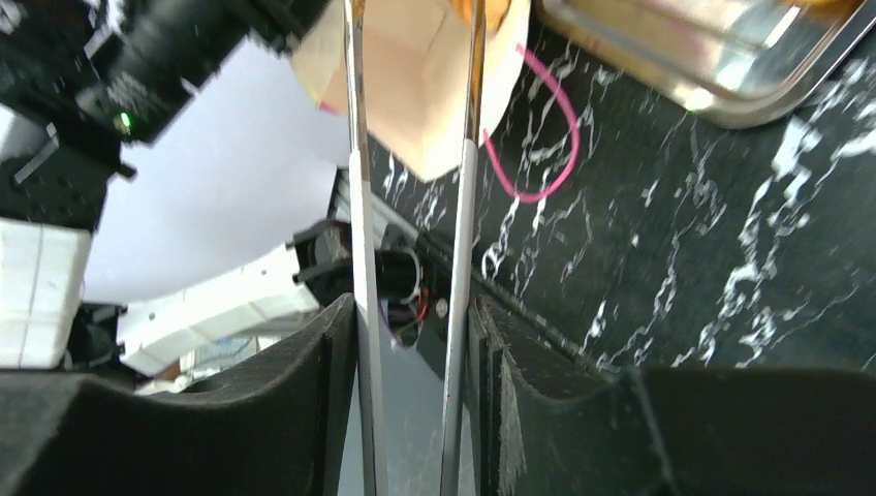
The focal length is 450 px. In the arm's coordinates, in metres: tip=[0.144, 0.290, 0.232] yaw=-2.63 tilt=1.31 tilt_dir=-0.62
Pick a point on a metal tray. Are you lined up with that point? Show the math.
Metal tray: at (738, 56)
Going straight down, the gripper lands at: (725, 315)
Gap right in the image ≈ 0.028 m
Gap up in the image ≈ 0.155 m
Image right, in the arm's axes = (cos(yaw), sin(yaw)) = (cos(-2.63), sin(-2.63)) = (-0.872, -0.490)
Image up, in the arm's axes = (-sin(yaw), cos(yaw)) = (0.490, -0.872)
Move = gap right × image right + gap up × image up = 0.028 × (-0.872, -0.490) + 0.155 × (0.490, -0.872) = (0.052, -0.149) m
Goal = tip + move = (0.144, 0.290) + (0.052, -0.149) = (0.196, 0.141) m
Distance to move = √(0.052² + (-0.149)²) = 0.158 m
Lined up (within 0.02 m)? 0.158 ≥ 0.02, so no
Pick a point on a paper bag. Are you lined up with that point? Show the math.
Paper bag: at (417, 35)
Going straight down, the gripper lands at: (725, 315)
Gap right in the image ≈ -0.211 m
Gap up in the image ≈ 0.284 m
Image right, in the arm's axes = (cos(yaw), sin(yaw)) = (cos(-2.63), sin(-2.63)) = (-0.872, -0.490)
Image up, in the arm's axes = (-sin(yaw), cos(yaw)) = (0.490, -0.872)
Move = gap right × image right + gap up × image up = -0.211 × (-0.872, -0.490) + 0.284 × (0.490, -0.872) = (0.323, -0.144) m
Goal = tip + move = (0.144, 0.290) + (0.323, -0.144) = (0.467, 0.146) m
Distance to move = √(0.323² + (-0.144)²) = 0.354 m
Lined up (within 0.02 m)? 0.354 ≥ 0.02, so no
